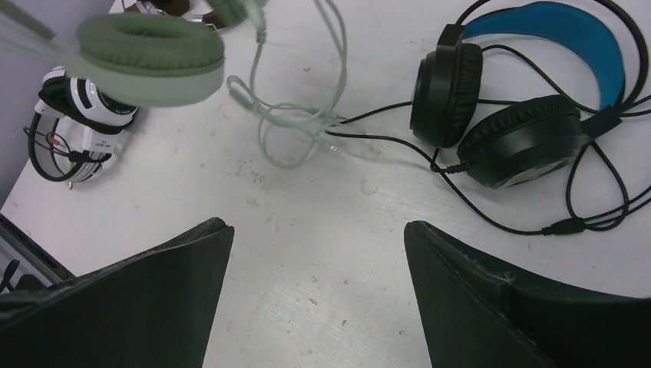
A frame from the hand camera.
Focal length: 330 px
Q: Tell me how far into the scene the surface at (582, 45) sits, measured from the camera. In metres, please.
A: 0.338 metres.
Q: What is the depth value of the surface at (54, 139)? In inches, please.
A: 21.8 inches.
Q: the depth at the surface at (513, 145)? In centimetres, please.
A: 26.6 centimetres.
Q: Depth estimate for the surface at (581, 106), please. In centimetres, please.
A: 33.8 centimetres.
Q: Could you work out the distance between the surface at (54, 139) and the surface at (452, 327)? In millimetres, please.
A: 680 millimetres.
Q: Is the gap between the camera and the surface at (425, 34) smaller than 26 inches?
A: Yep.
